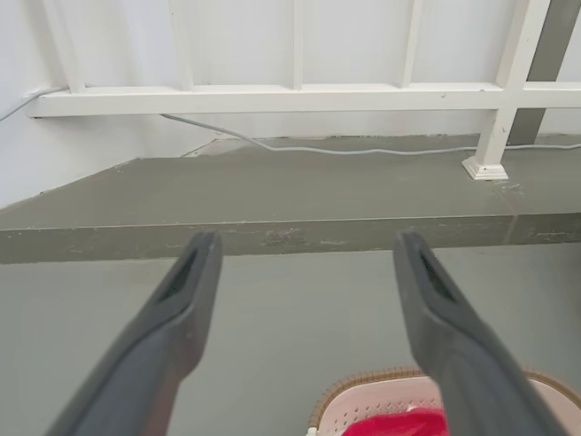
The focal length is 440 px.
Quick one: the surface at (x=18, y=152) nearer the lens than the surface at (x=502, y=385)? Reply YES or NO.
NO
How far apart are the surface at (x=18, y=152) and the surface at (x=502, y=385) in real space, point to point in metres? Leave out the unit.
0.884
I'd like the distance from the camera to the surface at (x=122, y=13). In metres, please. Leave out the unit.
0.794
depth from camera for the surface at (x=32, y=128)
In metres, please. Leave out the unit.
0.766
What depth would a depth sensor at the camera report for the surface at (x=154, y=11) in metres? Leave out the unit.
0.833
